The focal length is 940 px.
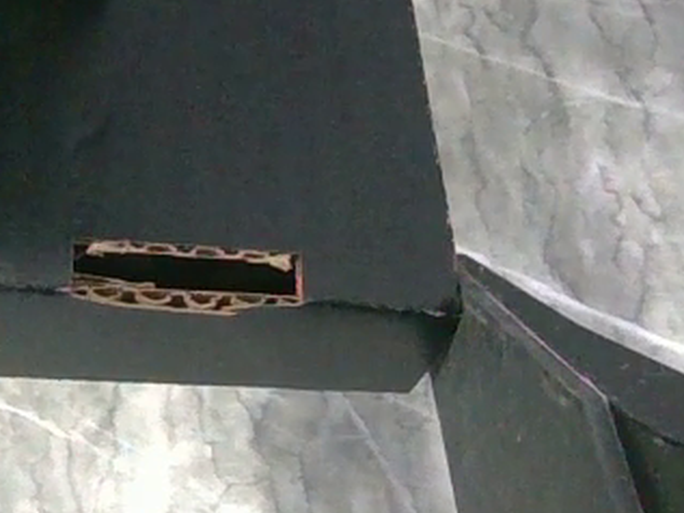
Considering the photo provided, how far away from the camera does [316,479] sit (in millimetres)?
208

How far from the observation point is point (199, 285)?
0.397 ft

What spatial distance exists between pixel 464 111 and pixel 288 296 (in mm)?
89

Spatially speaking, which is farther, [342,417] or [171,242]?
[342,417]

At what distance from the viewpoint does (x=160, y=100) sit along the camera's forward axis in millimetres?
127

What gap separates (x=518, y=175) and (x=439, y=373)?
0.220ft

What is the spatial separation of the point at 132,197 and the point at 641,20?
0.117 meters

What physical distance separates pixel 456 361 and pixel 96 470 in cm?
11.9

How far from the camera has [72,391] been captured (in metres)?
0.223

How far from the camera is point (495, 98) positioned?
197 millimetres

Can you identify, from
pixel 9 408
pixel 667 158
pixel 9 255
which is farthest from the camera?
pixel 9 408

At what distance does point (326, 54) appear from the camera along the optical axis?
13.9 centimetres

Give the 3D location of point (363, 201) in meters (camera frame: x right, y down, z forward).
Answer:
(0.003, -0.008, 0.131)

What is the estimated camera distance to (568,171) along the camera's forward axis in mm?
194

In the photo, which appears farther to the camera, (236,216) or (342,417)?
(342,417)

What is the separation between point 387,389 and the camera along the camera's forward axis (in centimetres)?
14.7

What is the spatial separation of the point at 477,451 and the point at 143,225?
0.172ft

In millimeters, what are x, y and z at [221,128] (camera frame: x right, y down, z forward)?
(-17, -18, 128)

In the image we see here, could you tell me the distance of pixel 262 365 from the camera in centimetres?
13.6

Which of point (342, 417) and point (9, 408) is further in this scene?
point (9, 408)

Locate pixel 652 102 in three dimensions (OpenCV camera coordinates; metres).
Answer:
(0.060, -0.030, 0.189)

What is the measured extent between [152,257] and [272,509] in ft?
0.351

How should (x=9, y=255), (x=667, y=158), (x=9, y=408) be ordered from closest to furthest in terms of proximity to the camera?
(x=9, y=255), (x=667, y=158), (x=9, y=408)
